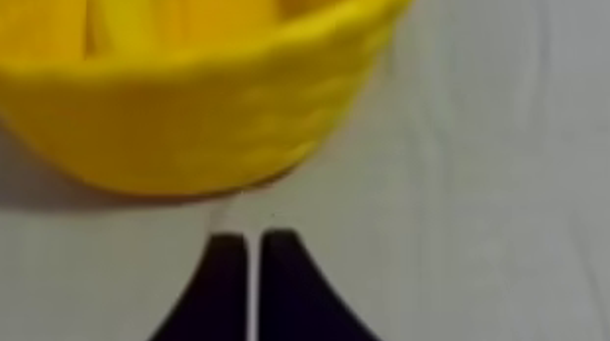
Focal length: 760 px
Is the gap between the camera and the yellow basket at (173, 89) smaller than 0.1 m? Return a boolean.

False

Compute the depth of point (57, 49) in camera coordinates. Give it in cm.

36.4 cm.

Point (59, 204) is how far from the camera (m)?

0.337 m.

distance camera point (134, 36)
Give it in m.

0.365 m.

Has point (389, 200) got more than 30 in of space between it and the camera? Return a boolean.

False

